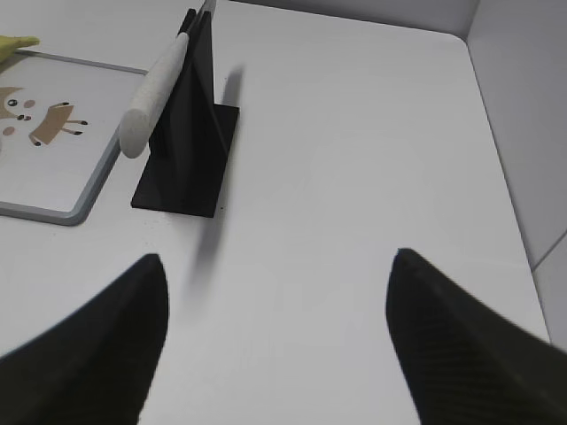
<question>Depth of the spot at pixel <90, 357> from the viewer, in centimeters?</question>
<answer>Around 7.5 cm.</answer>
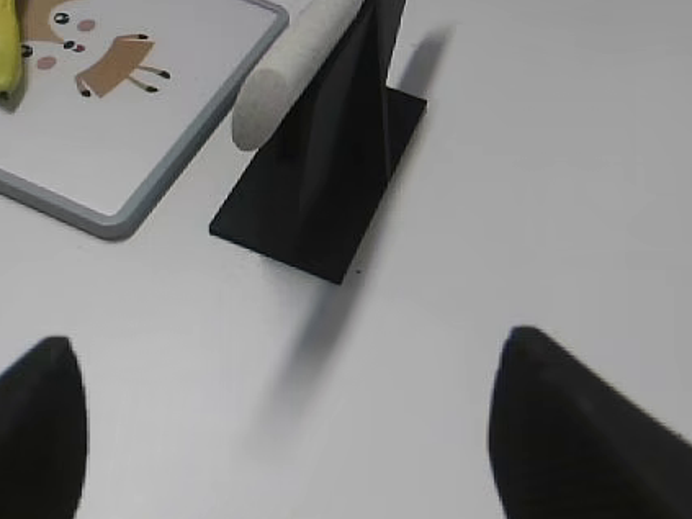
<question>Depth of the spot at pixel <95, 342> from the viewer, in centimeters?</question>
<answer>Around 37.9 cm.</answer>
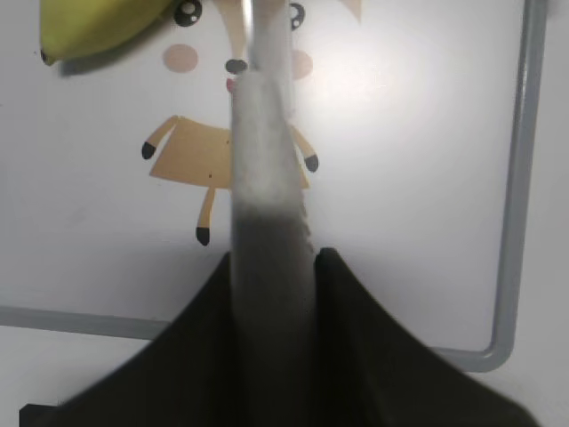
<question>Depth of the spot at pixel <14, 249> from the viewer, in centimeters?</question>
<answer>Around 17.7 cm.</answer>
